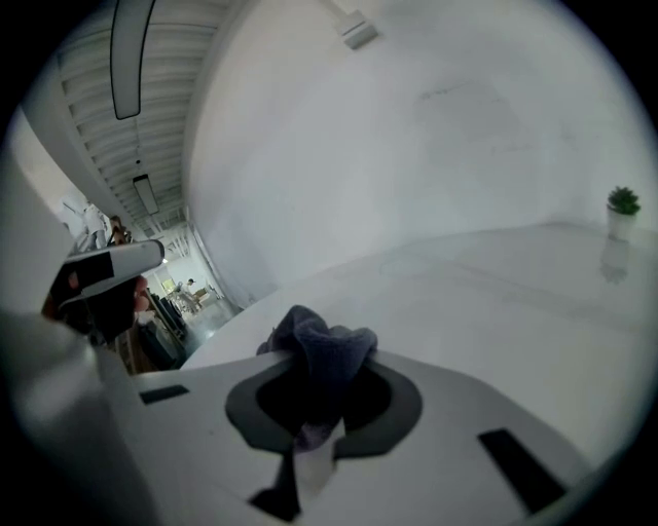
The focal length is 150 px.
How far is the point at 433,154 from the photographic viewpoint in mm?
251

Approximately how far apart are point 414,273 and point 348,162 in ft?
1.08

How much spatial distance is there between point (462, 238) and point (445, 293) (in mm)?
172

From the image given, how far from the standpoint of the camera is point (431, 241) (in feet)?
1.05

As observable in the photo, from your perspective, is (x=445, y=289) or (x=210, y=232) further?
(x=210, y=232)

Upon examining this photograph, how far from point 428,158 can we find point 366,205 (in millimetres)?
190

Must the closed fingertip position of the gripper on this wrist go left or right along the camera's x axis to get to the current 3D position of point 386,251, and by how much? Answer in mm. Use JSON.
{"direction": "right", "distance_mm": 146}

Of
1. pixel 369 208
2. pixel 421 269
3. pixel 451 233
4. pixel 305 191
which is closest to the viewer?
pixel 421 269

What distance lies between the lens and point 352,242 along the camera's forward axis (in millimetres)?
484

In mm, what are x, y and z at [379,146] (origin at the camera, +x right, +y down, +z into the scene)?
(114, -281, 306)

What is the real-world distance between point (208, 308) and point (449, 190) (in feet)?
16.83

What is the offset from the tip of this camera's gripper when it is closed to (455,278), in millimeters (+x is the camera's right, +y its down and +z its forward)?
(189, -33, 86)

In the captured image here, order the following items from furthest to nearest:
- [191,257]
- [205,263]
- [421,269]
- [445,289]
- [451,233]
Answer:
[191,257]
[205,263]
[451,233]
[421,269]
[445,289]

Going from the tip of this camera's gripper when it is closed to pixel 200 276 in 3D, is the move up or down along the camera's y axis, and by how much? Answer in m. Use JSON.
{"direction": "down", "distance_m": 0.312}

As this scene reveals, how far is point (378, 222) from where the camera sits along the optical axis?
401 millimetres

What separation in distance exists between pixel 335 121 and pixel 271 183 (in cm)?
36.6

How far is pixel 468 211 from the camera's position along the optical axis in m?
0.26

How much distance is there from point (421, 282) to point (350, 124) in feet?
1.33

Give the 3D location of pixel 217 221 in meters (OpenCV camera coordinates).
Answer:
(-1.078, -0.414, 1.245)

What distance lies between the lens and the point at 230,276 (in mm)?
1816

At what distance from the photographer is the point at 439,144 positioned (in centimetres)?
23.3

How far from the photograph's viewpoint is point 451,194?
267 mm

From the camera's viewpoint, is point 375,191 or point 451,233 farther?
point 375,191

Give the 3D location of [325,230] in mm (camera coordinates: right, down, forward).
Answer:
(-22, -119, 528)

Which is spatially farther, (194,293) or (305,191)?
(194,293)

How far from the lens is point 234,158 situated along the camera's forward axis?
666 millimetres

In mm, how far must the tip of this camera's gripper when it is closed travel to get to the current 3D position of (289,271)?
734
